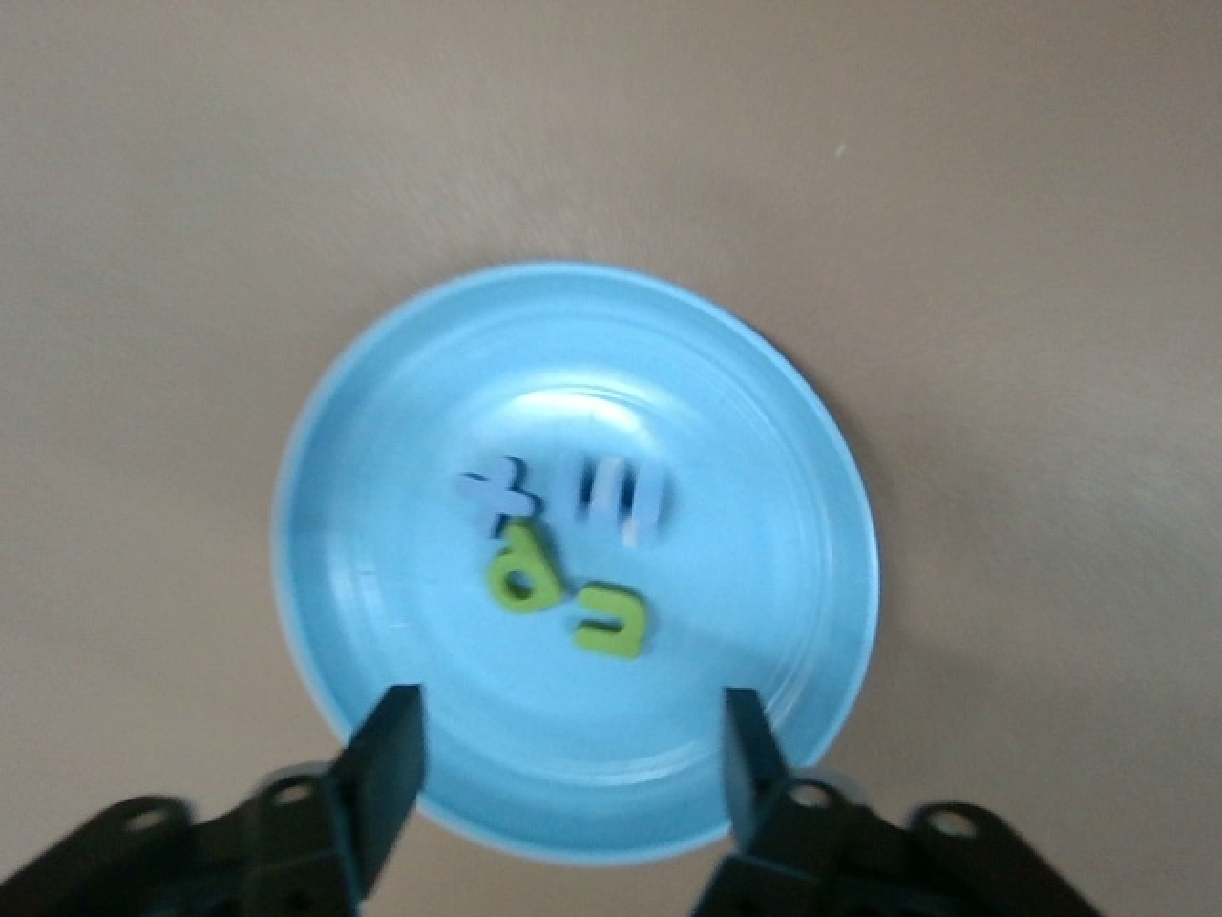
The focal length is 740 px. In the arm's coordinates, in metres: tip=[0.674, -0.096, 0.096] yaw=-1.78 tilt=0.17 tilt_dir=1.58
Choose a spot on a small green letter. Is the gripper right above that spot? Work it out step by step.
Small green letter: pixel (524, 581)
Going straight down, the gripper lands at: (631, 615)
Error right in the picture ≈ -0.038 m
Error up in the picture ≈ 0.011 m
Picture right, in the arm's axes = (cos(yaw), sin(yaw)) = (cos(-1.78), sin(-1.78)) = (-0.208, -0.978)
Picture up, in the arm's axes = (-sin(yaw), cos(yaw)) = (0.978, -0.208)
Move = error right * picture right + error up * picture up = -0.038 * (-0.208, -0.978) + 0.011 * (0.978, -0.208) = (0.019, 0.035) m
Goal = tip + move = (0.674, -0.096) + (0.019, 0.035) = (0.693, -0.061) m
Distance to move = sqrt(0.019^2 + 0.035^2) = 0.040 m
Lined up (within 0.02 m)? 0.040 >= 0.02, so no
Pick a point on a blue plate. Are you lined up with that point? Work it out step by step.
Blue plate: pixel (690, 482)
Going straight down, the gripper lands at: (631, 615)
Error right in the picture ≈ 0.020 m
Error up in the picture ≈ 0.046 m
Picture right, in the arm's axes = (cos(yaw), sin(yaw)) = (cos(-1.78), sin(-1.78)) = (-0.208, -0.978)
Picture up, in the arm's axes = (-sin(yaw), cos(yaw)) = (0.978, -0.208)
Move = error right * picture right + error up * picture up = 0.020 * (-0.208, -0.978) + 0.046 * (0.978, -0.208) = (0.041, -0.029) m
Goal = tip + move = (0.674, -0.096) + (0.041, -0.029) = (0.715, -0.125) m
Distance to move = sqrt(0.041^2 + (-0.029)^2) = 0.050 m
Lined up (within 0.02 m)? 0.050 >= 0.02, so no
